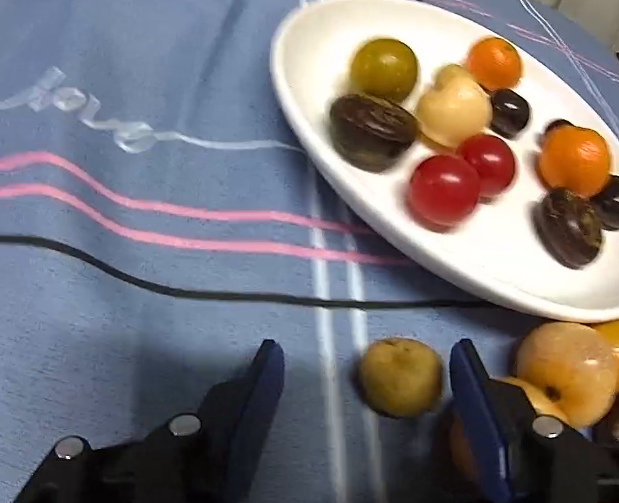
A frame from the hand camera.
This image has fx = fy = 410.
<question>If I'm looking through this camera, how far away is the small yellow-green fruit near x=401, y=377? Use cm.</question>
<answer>About 11.9 cm from the camera.</answer>
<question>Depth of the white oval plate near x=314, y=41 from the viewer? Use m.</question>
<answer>The camera is 0.206 m from the white oval plate near x=314, y=41.</answer>
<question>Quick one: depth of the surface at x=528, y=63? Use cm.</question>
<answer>That's 26.8 cm.</answer>
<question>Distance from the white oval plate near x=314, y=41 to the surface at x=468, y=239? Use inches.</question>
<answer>Somewhere around 5.3 in.</answer>
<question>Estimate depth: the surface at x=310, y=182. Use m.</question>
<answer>0.174 m.</answer>
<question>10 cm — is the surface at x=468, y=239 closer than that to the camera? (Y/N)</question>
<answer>N</answer>
